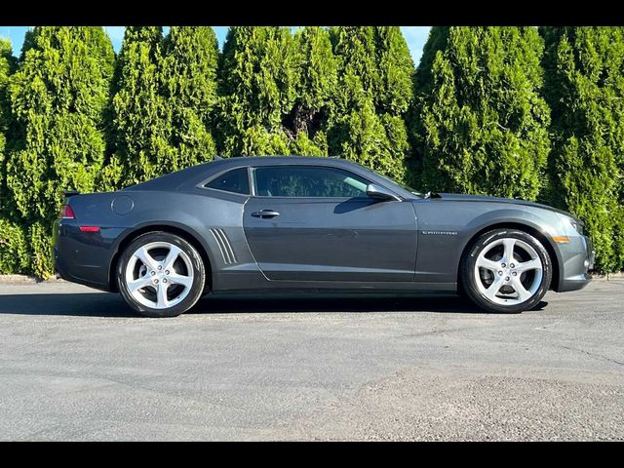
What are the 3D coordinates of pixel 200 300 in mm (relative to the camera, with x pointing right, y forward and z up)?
(-1154, 7945, -690)

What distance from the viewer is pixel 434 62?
33.0ft

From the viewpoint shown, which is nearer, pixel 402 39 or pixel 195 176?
pixel 195 176

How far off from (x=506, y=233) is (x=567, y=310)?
0.92m

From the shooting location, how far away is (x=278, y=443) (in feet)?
11.3

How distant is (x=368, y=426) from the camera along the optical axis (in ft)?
11.9

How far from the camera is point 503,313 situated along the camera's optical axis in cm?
670

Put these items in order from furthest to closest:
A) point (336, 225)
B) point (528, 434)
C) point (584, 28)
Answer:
1. point (584, 28)
2. point (336, 225)
3. point (528, 434)

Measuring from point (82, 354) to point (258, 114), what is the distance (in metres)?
5.46

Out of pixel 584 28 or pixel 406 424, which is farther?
pixel 584 28

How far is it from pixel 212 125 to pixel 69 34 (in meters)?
2.19

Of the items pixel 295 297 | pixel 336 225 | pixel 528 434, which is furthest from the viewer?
pixel 295 297

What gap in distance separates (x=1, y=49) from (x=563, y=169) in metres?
7.59

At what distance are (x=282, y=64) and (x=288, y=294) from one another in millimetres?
3325

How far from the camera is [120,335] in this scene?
587 cm

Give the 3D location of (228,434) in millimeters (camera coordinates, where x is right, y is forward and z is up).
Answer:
(-386, 3562, -928)

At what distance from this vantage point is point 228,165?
22.9ft

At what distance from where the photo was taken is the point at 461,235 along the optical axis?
21.8 feet

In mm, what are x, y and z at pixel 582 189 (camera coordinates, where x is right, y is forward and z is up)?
(3411, 9695, 559)

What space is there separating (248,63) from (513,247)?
4.81 meters

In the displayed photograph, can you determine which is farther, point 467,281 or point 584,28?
point 584,28

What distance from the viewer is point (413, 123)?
10.2 meters

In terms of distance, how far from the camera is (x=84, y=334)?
5.92 m
